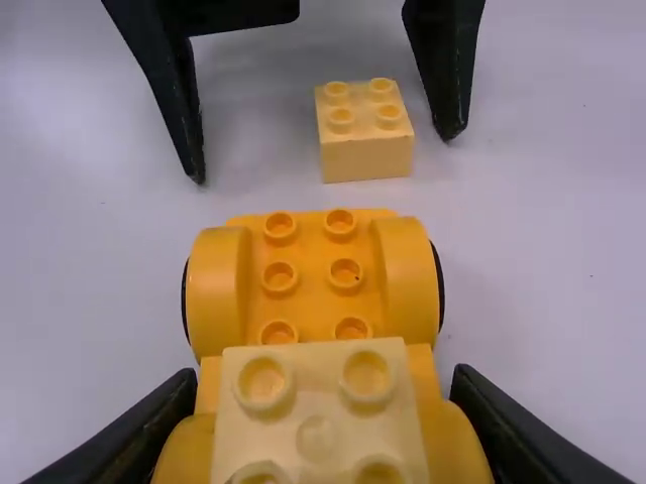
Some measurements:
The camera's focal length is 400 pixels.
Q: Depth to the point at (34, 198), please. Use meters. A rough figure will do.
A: That's 0.15 meters.
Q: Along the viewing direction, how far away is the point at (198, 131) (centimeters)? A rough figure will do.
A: 14 centimeters from the camera.
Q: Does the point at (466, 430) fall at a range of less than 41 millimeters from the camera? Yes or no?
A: No
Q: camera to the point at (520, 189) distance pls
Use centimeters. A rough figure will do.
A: Somewhere near 14 centimeters.
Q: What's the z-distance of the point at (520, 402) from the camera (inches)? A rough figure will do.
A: The camera is 4 inches from the point at (520, 402).
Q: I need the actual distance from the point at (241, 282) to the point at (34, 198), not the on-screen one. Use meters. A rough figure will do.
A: Roughly 0.11 meters in a straight line.
